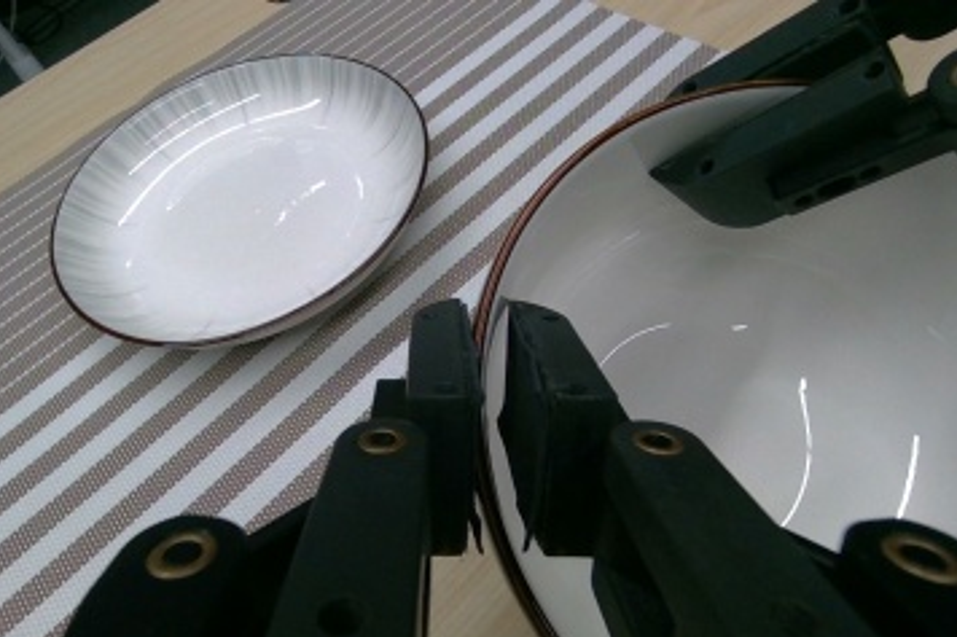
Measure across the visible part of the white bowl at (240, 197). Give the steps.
True size: about 17.6 cm
Opposite edges: (65, 292), (420, 114)
Size in the image = sqrt((420 - 65)^2 + (292 - 114)^2) = 397 px
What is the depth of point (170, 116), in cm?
31.7
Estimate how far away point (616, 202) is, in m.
0.108
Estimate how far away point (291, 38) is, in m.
0.383
